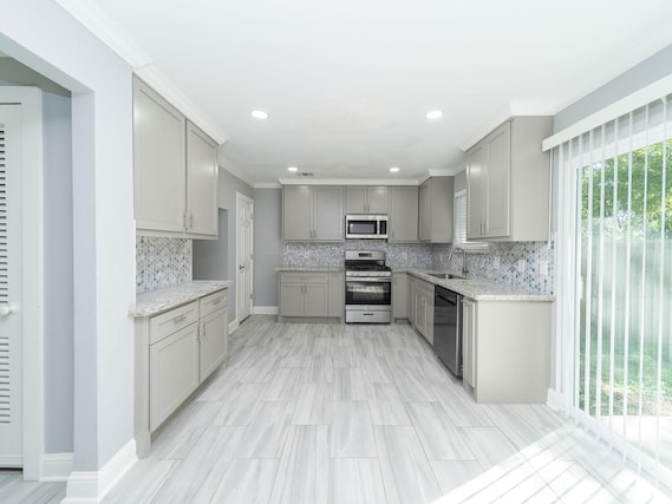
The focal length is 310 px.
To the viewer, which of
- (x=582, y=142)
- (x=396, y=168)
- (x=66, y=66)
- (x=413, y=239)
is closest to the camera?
(x=66, y=66)

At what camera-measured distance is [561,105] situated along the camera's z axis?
8.03 ft

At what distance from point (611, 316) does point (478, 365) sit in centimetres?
99

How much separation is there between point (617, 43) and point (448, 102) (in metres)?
1.00

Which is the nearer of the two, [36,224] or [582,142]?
[36,224]

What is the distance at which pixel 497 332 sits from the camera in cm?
259

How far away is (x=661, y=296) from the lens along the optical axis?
163cm

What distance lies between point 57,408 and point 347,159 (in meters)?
3.61

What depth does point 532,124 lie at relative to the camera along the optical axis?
8.37ft

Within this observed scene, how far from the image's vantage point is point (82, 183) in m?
1.62

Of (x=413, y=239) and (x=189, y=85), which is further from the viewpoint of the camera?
(x=413, y=239)

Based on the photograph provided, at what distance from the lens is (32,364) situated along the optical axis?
1.71 m

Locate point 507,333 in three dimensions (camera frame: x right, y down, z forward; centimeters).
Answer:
(143, 68, 258)

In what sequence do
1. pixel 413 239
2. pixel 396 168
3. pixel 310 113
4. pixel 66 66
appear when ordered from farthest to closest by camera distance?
1. pixel 413 239
2. pixel 396 168
3. pixel 310 113
4. pixel 66 66

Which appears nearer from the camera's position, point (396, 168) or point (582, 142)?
point (582, 142)

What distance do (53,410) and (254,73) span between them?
2.32 metres

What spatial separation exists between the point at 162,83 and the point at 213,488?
8.30ft

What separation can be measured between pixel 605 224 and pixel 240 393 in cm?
305

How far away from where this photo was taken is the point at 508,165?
8.59 feet

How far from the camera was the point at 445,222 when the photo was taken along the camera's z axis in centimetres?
478

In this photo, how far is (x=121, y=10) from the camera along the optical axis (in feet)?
5.10

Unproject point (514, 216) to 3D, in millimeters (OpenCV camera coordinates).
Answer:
(1489, -296, 2582)

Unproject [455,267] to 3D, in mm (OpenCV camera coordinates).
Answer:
(1789, 229, 4647)
